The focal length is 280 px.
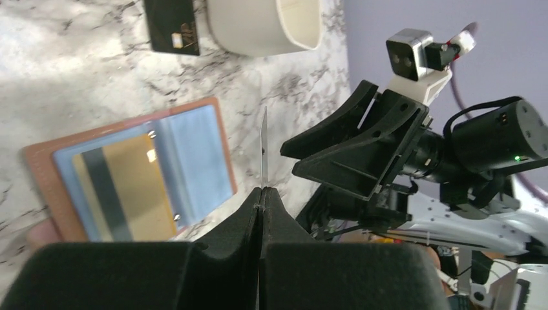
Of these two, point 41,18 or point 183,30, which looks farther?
point 183,30

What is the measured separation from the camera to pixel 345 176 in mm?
270

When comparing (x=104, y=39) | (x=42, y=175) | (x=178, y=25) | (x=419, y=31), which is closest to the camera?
(x=42, y=175)

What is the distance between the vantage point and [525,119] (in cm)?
24.4

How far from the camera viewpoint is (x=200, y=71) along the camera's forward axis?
26.0 cm

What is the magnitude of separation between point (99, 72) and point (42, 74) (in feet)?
0.103

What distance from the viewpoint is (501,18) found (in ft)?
1.830

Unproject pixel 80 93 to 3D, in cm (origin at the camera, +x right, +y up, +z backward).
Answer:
(-12.2, 4.1, -17.3)

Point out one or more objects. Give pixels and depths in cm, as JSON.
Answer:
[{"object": "tan card", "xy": [132, 187], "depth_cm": 19.5}]

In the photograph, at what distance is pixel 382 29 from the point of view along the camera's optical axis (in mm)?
665

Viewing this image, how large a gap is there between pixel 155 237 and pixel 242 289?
0.581ft

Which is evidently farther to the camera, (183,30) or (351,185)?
(351,185)

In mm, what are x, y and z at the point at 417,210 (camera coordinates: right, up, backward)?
(238, -87, -472)

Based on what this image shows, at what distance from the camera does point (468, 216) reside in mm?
343

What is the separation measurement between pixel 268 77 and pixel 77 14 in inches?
8.95

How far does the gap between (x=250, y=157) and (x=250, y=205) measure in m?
0.226

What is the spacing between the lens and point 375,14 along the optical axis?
660 mm

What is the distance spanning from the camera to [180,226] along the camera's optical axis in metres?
0.233
